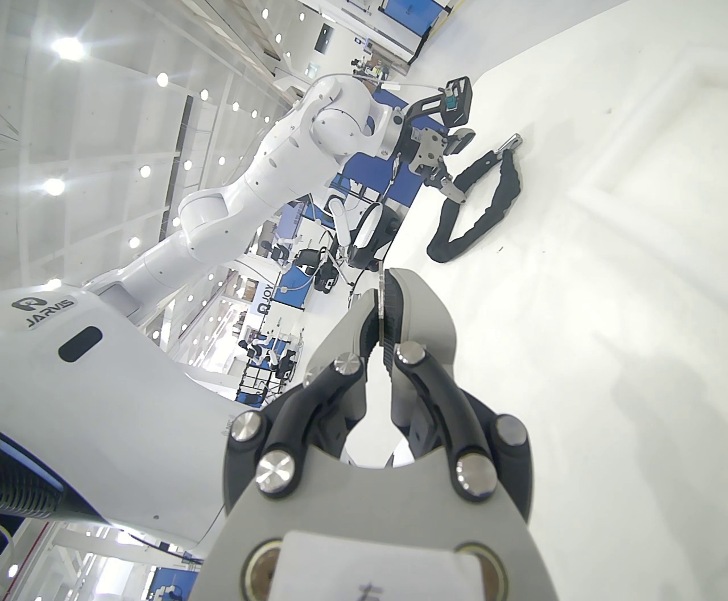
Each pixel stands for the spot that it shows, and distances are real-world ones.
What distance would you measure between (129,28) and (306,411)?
4760 millimetres

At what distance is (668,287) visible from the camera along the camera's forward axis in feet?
0.667

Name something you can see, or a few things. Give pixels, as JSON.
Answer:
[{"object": "thin metal key", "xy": [381, 308]}, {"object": "chain", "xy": [484, 209]}]

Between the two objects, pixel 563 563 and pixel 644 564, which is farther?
pixel 563 563

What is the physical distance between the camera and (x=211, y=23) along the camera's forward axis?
3.355m

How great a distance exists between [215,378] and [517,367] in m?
5.437

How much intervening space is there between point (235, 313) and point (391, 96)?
5.357 m

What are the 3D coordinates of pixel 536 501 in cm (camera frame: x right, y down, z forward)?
(14.4, 18.4, 22.8)

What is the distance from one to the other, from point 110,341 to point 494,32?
350.4cm

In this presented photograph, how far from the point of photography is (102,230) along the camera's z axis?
342.3 centimetres

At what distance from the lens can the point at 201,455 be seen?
37.4 centimetres

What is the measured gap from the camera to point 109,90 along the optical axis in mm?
2747

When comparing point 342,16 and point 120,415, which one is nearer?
point 120,415

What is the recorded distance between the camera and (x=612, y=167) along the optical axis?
0.927 feet

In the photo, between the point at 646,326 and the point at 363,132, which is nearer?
the point at 646,326

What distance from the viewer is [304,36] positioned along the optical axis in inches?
208.42

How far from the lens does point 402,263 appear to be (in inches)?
27.00

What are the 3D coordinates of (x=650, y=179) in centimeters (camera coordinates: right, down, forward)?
(26.3, -10.5, 24.3)
